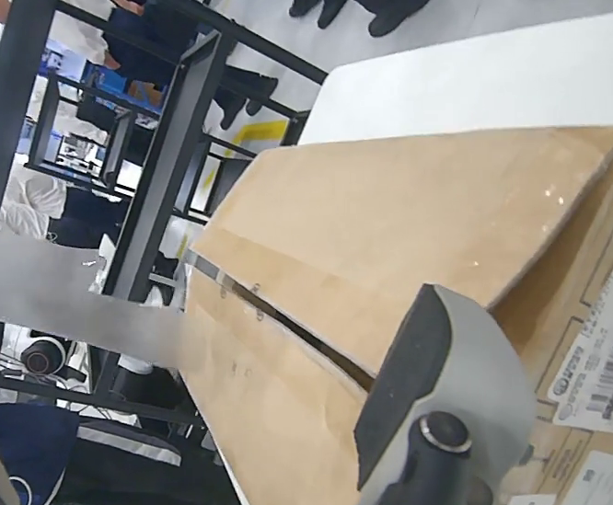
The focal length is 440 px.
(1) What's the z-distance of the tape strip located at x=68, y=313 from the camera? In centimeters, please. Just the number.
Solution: 27.6
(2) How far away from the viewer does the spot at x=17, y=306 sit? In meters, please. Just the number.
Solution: 0.255
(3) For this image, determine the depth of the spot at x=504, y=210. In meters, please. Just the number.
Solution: 0.184
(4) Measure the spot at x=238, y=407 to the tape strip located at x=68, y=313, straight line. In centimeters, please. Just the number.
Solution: 13.6
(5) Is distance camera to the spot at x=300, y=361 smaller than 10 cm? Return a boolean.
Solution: False
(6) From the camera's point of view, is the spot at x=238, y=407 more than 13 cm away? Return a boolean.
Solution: True
